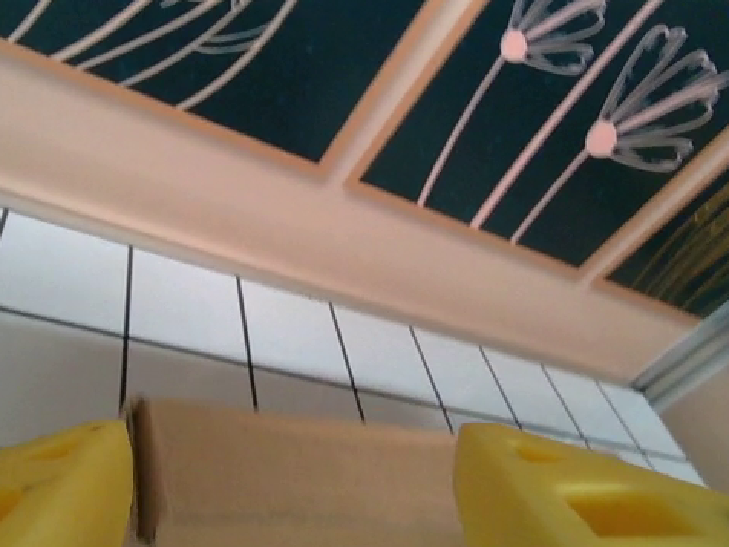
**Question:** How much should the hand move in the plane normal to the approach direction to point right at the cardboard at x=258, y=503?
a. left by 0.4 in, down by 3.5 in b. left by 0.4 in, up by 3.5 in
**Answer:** a.

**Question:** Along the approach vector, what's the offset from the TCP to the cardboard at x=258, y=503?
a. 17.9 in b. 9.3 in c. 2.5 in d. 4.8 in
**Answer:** c.

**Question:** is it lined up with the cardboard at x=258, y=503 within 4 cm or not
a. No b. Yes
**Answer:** a.

